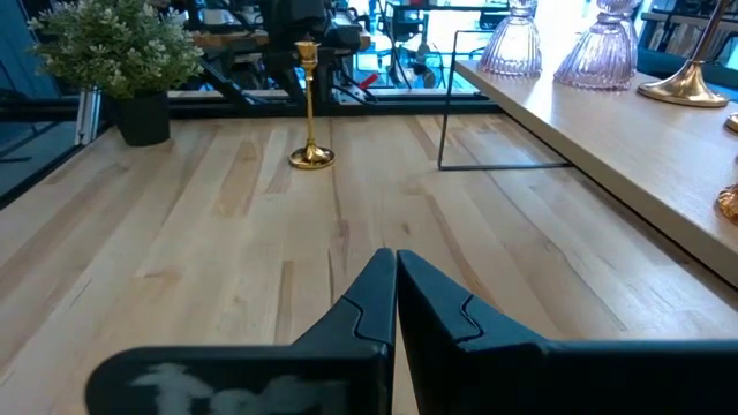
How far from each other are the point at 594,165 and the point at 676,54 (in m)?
3.946

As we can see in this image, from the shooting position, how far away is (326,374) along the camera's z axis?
0.034 m

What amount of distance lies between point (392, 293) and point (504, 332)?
0.077 ft

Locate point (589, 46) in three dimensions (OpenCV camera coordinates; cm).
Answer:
(21.0, -15.0, 35.1)

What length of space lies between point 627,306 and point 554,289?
0.193 ft

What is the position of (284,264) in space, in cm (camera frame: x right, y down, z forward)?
(-7.8, 5.6, 35.2)

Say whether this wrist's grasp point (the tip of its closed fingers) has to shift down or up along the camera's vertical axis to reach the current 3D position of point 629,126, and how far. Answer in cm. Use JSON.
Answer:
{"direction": "up", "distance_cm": 7.5}

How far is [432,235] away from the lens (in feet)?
1.301

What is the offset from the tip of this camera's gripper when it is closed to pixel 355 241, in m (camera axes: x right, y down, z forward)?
(-0.023, 0.019, 0.275)

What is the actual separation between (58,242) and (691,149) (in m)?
0.535

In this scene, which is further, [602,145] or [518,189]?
[518,189]

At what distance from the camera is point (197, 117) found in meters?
0.685

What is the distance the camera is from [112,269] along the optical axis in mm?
340

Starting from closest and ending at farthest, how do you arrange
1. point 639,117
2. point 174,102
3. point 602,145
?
1. point 602,145
2. point 639,117
3. point 174,102

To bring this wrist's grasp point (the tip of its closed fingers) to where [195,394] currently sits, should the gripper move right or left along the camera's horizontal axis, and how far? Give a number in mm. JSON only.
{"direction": "left", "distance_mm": 26}

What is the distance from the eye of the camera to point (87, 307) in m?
0.301

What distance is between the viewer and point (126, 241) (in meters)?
0.374

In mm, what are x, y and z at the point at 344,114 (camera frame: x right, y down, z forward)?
(-45, -173, 719)

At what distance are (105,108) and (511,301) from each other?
2.245 ft

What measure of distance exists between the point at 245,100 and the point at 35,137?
33.3 cm

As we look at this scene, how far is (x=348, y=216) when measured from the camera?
0.423m

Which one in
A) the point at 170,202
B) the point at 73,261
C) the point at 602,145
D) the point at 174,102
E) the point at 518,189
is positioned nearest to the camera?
the point at 602,145

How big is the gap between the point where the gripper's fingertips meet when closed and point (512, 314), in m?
0.235

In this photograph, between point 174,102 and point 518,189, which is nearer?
point 518,189

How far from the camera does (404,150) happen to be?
0.582 m

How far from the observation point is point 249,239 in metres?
0.383

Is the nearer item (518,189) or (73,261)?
(73,261)
